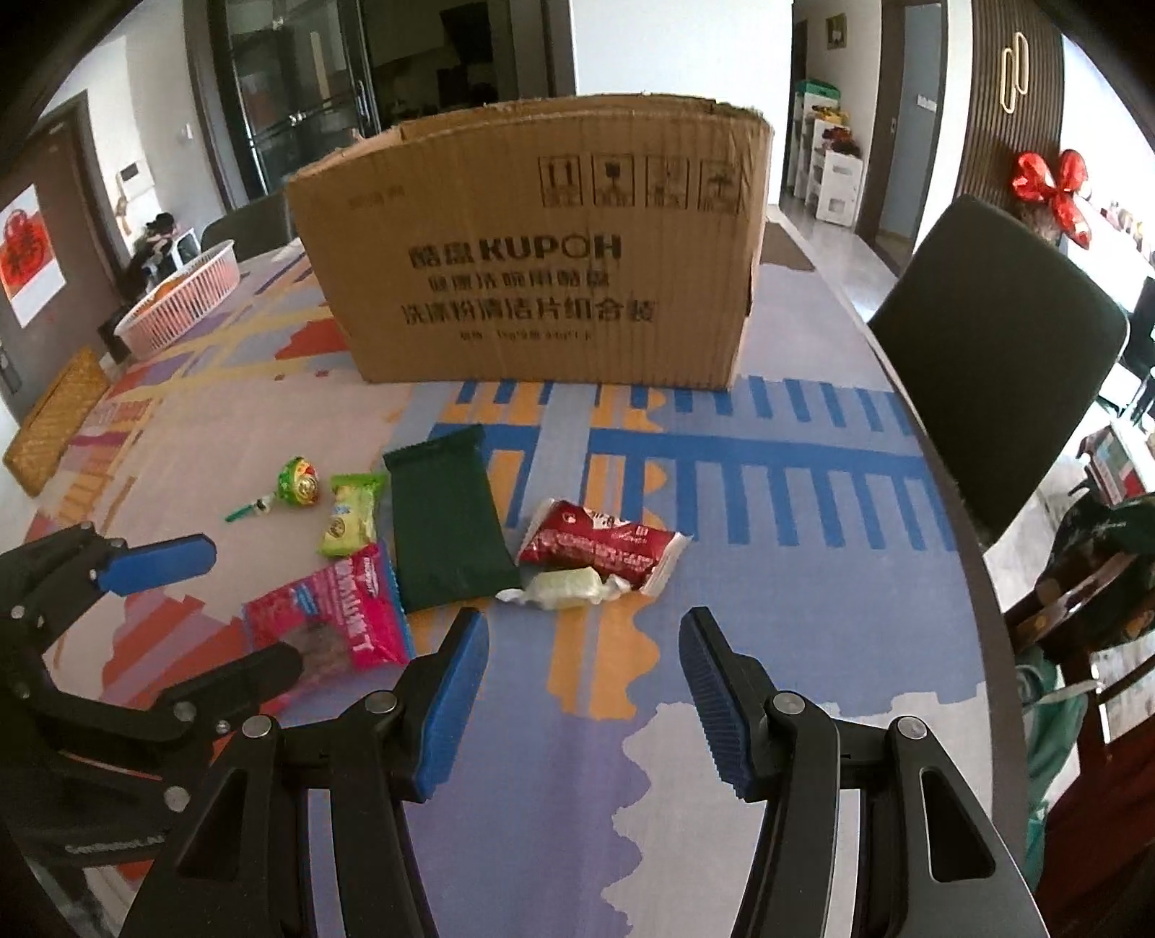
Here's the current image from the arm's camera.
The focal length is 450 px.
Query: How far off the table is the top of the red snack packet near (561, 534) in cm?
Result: 1.9 cm
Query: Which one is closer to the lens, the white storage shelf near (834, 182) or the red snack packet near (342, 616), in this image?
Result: The red snack packet
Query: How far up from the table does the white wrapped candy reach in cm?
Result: 1.7 cm
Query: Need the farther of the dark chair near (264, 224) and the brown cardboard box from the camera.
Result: The dark chair
